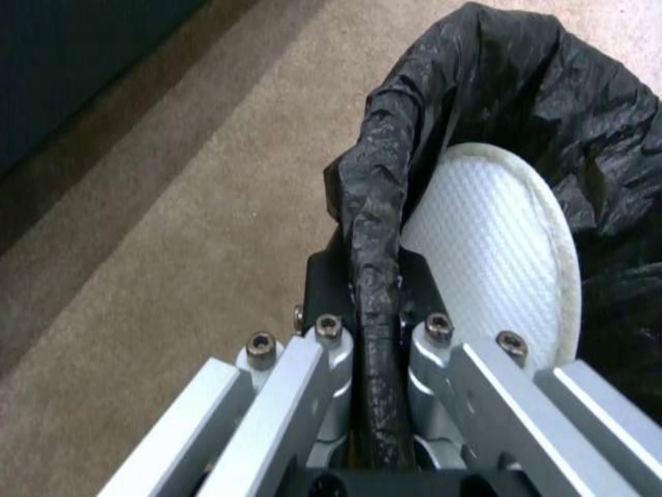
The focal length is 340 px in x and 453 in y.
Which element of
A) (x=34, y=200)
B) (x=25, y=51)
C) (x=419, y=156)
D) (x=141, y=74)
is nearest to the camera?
(x=419, y=156)

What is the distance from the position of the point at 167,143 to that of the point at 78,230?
0.168 meters

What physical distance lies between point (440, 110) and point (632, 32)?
97.2 cm

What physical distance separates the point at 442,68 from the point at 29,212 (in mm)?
617

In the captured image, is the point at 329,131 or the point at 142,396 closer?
the point at 142,396

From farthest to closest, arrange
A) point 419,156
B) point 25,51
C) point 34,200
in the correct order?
point 34,200 → point 25,51 → point 419,156

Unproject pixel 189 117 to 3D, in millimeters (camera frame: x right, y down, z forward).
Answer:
(-250, -174, 598)

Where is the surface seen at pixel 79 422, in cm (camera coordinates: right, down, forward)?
(-30.9, 16.2, 41.3)

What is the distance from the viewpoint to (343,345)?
0.097m

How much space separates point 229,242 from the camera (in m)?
0.517

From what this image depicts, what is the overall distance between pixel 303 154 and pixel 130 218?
285mm

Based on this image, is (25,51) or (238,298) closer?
(25,51)

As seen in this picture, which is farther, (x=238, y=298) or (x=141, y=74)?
(x=141, y=74)

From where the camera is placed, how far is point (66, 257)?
0.488 m

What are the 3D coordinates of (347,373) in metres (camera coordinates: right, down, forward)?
(0.005, 0.027, 0.095)

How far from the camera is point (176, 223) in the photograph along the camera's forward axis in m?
0.521

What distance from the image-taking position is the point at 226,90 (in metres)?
0.629

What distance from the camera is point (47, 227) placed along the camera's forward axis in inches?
19.77

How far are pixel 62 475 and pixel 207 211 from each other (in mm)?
305

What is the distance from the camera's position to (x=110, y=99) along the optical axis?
23.18 inches

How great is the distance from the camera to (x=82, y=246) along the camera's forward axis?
495 mm

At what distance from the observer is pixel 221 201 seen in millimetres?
542

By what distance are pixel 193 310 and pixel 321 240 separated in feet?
0.663
